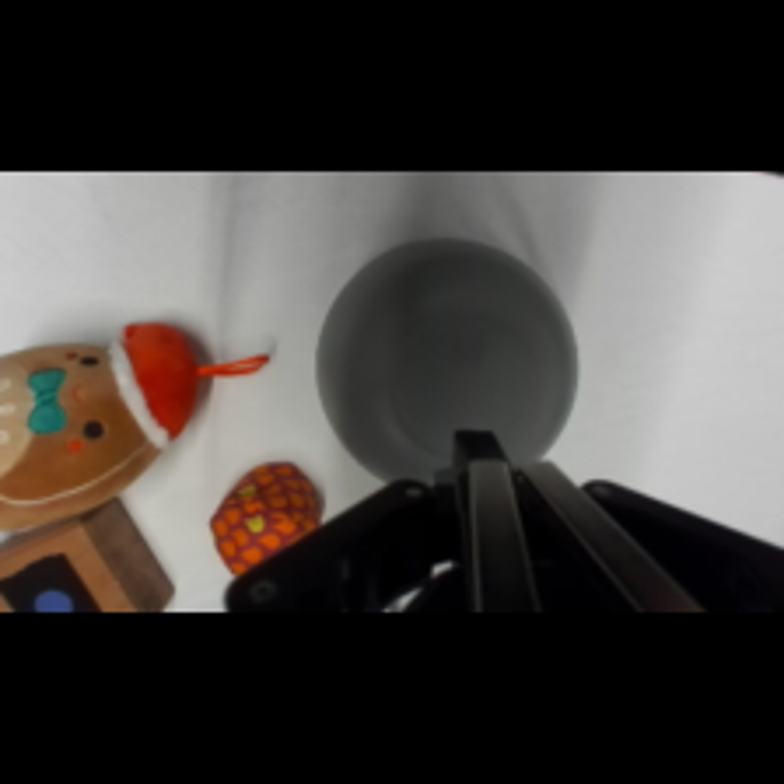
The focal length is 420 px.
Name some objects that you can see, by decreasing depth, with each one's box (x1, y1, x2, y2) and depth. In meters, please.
brown wooden box: [0, 500, 175, 612]; 0.268 m
orange patterned ball: [210, 466, 322, 574]; 0.255 m
gray bowl: [318, 242, 578, 480]; 0.232 m
gingerbread man plush toy: [0, 326, 270, 532]; 0.213 m

